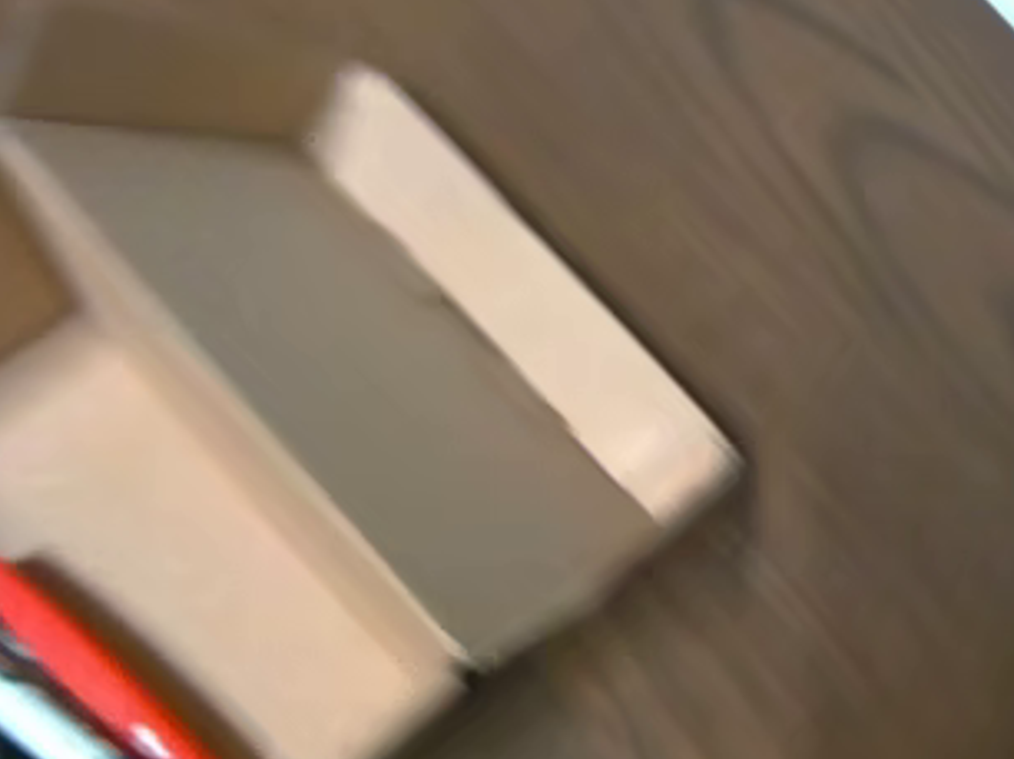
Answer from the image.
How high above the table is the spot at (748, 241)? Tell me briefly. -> It's 0.0 cm up.
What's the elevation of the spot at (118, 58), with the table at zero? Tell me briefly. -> It's 8.2 cm up.
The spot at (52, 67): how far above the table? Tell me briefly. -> It's 9.4 cm up.
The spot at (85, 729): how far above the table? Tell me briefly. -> It's 2.2 cm up.
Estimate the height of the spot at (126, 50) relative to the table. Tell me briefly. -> Its height is 8.2 cm.
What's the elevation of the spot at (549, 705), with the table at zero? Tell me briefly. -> Its height is 0.0 cm.
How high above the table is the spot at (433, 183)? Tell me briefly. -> Its height is 1.9 cm.
